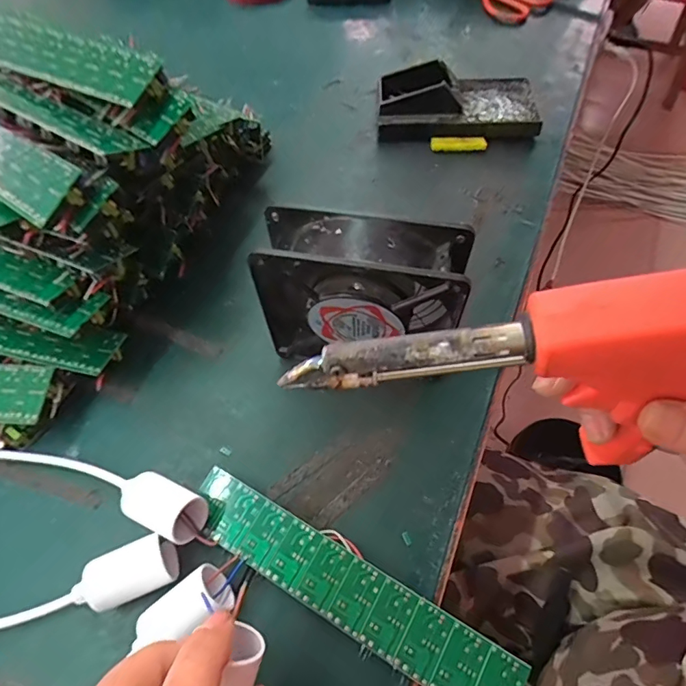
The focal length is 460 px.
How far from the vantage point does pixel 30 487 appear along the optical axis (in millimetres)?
303

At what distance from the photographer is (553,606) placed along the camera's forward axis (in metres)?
0.382

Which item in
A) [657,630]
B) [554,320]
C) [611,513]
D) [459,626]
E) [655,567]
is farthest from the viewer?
[611,513]

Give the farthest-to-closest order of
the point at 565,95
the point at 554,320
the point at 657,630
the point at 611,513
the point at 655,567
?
the point at 565,95 → the point at 611,513 → the point at 655,567 → the point at 657,630 → the point at 554,320

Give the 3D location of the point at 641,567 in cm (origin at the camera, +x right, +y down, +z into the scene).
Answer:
(24.7, 18.6, 37.9)

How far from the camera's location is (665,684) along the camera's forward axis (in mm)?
253

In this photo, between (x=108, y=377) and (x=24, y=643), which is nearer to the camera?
(x=24, y=643)

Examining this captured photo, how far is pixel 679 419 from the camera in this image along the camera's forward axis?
0.186m

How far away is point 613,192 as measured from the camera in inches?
55.05

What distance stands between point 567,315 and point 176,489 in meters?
0.232

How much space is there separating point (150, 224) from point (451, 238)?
229mm

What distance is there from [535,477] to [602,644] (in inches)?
6.27

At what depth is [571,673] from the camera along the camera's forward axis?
30.9 cm

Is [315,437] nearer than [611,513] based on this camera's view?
Yes

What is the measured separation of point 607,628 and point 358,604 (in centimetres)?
20.6

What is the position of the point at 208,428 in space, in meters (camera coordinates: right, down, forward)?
(-0.094, 0.060, 0.321)

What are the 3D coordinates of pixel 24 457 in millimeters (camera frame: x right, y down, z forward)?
(-210, 76, 302)

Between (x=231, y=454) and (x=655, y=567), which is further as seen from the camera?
(x=655, y=567)

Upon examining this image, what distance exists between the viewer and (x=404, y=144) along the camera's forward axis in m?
0.451

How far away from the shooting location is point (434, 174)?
441 millimetres

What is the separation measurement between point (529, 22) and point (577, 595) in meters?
0.630

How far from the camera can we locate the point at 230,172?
1.436 feet

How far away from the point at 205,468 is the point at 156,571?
6.8cm
